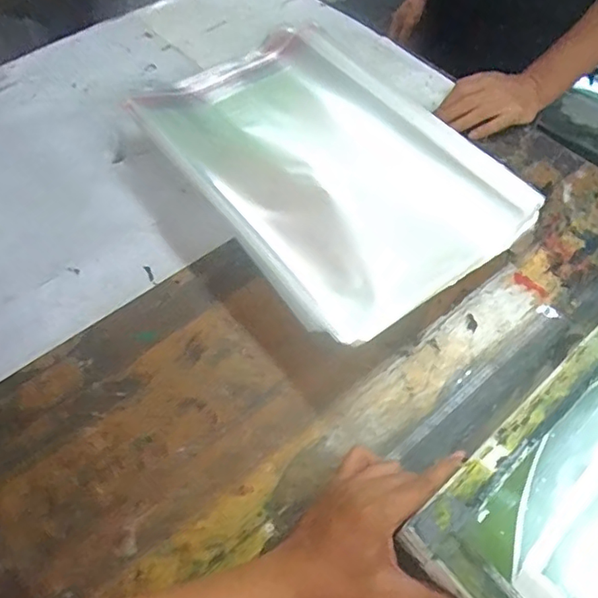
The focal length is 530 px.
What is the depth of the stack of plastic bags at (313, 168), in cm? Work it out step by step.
Opposite edges: (252, 52), (444, 290)
True size ≈ 33.5 cm
Size in the image = √((444 - 252)² + (290 - 52)²) = 306 px
Depth = focal length × true size / size in the image = 530 × 33.5 / 306 = 58.0 cm
